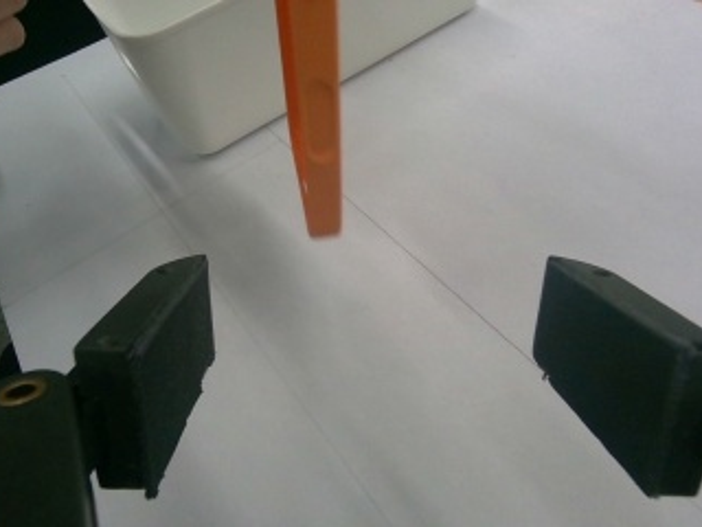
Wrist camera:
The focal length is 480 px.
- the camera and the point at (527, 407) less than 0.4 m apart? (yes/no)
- Yes.
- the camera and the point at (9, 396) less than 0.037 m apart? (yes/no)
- No.
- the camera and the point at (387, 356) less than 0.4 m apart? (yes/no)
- Yes.
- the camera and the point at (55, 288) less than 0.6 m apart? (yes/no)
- Yes.
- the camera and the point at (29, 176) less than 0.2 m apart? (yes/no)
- No.
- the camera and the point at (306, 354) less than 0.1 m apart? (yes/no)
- No.
